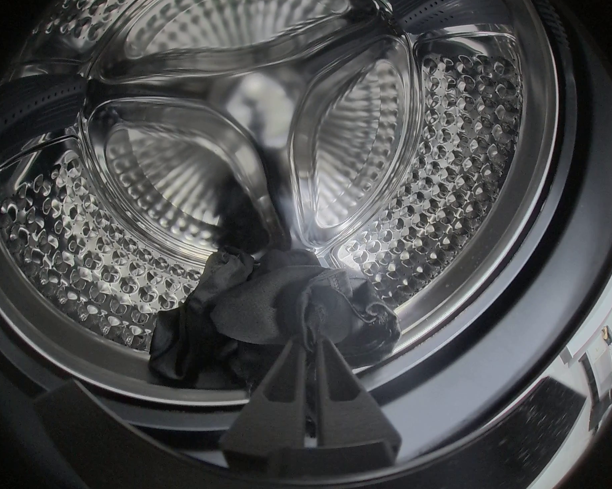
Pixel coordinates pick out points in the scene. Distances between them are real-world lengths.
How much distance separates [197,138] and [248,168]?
7.3cm

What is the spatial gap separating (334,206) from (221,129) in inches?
7.99

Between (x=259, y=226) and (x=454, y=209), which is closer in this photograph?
(x=454, y=209)

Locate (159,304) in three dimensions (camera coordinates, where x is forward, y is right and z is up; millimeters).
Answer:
(167, -181, -74)

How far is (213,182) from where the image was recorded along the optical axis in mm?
207

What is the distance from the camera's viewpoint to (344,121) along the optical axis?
0.200 meters

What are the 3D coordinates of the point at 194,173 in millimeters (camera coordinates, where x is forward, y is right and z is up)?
(192, -146, 93)

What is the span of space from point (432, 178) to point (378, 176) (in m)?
0.089

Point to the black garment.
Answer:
[267, 316]

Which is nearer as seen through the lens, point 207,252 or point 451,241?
point 451,241

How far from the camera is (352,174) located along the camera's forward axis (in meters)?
0.260

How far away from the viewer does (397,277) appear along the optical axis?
0.222m

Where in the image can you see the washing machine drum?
[454, 156]

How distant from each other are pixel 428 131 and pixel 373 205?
146mm

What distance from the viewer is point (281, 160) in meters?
0.204

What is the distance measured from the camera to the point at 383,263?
24.5 cm

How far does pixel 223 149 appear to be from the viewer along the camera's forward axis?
0.591 feet

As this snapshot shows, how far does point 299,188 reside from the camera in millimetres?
238

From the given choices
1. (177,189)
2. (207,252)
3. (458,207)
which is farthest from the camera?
(207,252)
